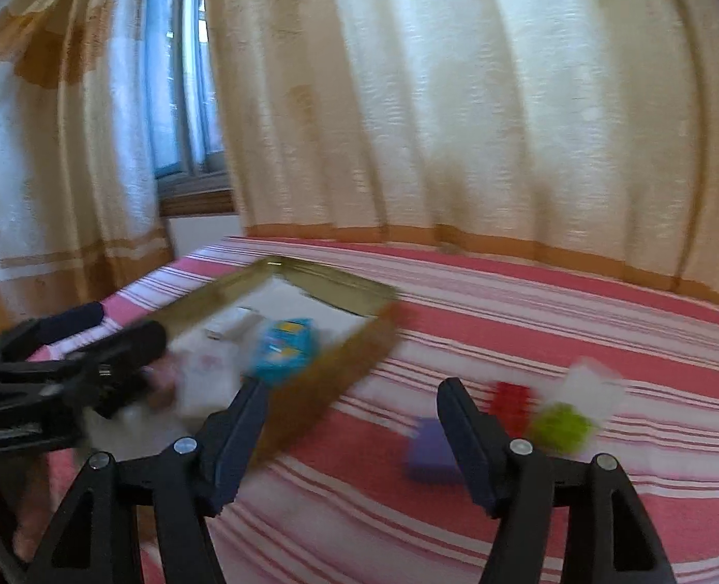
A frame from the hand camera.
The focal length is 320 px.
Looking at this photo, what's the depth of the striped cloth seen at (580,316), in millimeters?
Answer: 300
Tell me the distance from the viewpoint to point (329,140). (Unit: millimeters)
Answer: 478
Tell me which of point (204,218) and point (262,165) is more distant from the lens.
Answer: point (204,218)
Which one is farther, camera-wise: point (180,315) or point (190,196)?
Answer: point (190,196)
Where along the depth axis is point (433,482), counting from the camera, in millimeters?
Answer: 160
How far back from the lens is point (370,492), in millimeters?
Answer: 161
